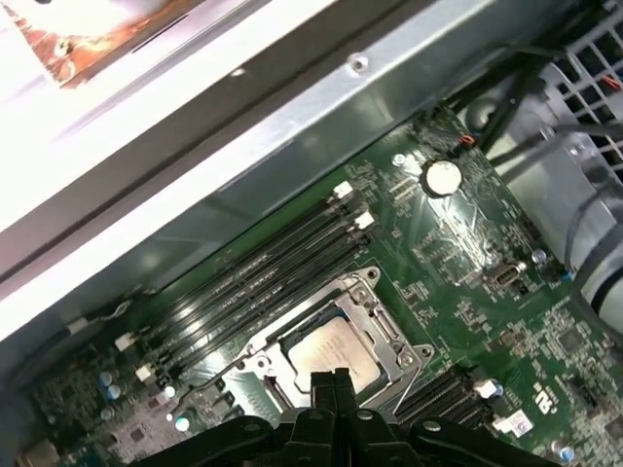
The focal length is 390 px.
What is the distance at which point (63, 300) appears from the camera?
82 mm

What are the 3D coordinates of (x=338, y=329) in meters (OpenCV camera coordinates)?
(0.016, 0.052, 0.219)

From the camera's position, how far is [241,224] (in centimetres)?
20.5

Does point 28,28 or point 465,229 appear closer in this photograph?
point 465,229

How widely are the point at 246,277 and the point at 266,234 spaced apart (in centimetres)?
2.7

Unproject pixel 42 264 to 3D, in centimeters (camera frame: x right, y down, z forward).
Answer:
(-5.6, 0.6, 8.0)

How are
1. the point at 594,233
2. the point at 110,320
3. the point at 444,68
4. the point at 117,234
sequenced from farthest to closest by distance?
the point at 594,233, the point at 110,320, the point at 444,68, the point at 117,234

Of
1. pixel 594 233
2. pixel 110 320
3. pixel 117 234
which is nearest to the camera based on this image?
pixel 117 234

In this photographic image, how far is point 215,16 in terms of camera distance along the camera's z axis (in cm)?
25.7

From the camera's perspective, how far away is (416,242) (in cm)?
22.9

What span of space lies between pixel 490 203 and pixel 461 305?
0.063 m

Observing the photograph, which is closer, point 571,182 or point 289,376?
point 289,376

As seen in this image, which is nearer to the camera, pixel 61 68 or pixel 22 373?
pixel 22 373

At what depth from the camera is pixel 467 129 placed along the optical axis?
9.68 inches

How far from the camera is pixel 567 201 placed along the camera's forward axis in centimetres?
24.2

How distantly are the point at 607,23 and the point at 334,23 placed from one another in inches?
7.26

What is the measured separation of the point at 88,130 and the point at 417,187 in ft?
0.716

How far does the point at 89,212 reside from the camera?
0.079m

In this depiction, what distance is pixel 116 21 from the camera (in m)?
0.250

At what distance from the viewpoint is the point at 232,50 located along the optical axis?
10.21 inches

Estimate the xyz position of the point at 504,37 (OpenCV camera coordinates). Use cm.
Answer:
(10.1, -10.4, 19.8)

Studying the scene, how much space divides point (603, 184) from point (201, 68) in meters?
0.270

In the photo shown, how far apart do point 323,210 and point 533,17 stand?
0.485 ft
